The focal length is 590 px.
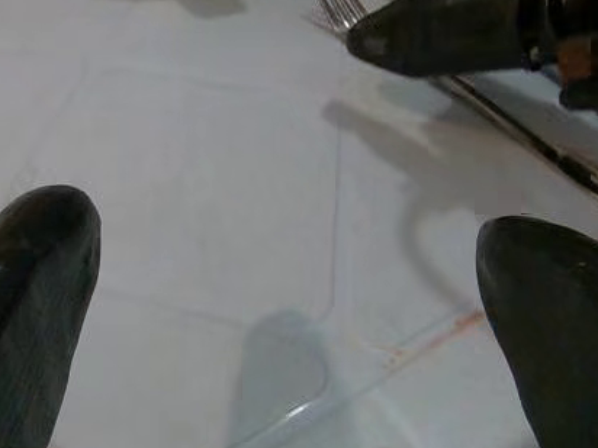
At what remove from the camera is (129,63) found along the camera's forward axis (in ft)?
0.819

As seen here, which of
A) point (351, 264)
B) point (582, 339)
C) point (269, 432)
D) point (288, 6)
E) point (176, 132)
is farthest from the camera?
point (288, 6)

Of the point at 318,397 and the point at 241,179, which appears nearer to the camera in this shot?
the point at 318,397

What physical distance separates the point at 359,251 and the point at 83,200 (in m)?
0.103

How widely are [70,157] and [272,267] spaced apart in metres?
0.087

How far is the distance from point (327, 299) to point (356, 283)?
0.035 feet

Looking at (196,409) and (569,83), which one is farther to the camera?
(569,83)

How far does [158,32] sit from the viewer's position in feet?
0.884

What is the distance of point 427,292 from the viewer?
173mm

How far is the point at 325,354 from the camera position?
0.156 m

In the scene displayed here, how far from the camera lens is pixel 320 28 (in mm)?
280

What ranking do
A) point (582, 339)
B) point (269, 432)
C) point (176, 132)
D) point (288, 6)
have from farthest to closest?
point (288, 6), point (176, 132), point (269, 432), point (582, 339)

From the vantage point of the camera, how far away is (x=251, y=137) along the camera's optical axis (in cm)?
21.7

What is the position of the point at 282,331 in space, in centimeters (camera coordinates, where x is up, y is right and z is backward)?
(-2.9, -0.5, -15.9)

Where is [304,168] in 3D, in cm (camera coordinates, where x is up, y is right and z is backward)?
(1.9, 0.1, -20.7)

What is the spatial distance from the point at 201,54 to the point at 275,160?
0.080m

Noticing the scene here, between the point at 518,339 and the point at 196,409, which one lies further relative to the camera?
the point at 196,409

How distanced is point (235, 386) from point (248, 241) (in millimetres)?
49

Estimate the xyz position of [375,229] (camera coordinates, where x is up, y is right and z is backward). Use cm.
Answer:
(-0.2, 2.3, -18.9)

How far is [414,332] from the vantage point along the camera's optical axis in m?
0.163

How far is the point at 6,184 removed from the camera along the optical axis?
0.626 feet

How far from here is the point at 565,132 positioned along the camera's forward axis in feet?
0.754
